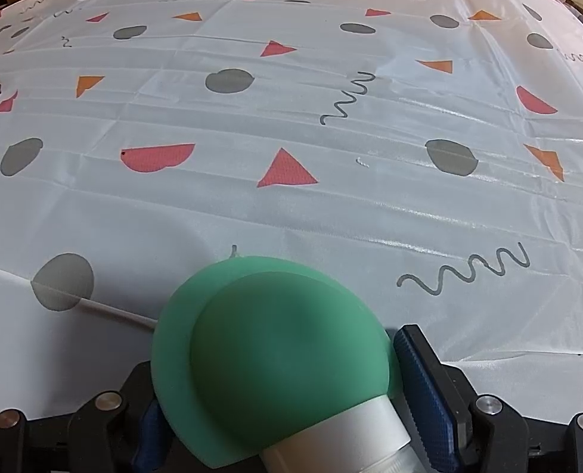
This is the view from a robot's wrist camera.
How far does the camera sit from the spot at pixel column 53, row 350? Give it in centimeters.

about 10.9 centimeters

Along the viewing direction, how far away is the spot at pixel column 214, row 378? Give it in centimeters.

about 7.9 centimeters

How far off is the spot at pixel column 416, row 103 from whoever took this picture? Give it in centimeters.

about 21.0 centimeters

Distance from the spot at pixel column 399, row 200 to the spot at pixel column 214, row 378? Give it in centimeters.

about 11.6 centimeters

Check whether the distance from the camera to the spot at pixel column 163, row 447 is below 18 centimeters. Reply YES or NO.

YES

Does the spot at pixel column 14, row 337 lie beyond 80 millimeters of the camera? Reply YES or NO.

YES

